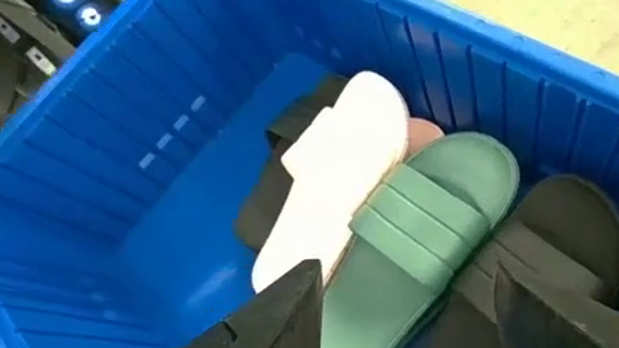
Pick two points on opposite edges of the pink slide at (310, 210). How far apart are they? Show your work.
Physical size ~ 23.4 cm
Edges: (252, 286), (401, 95)
Size in pixels = sqrt((401 - 252)**2 + (286 - 95)**2) = 242 px
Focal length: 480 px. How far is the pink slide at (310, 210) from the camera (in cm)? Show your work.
Distance from the camera = focal length * physical size / size in pixels = 480 * 23.4 / 242 = 46.4 cm
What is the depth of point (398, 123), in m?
0.435
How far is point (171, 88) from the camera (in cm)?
55.9
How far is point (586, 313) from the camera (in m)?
0.079
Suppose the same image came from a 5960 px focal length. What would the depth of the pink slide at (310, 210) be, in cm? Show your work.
Distance from the camera = focal length * physical size / size in pixels = 5960 * 23.4 / 242 = 576.3 cm
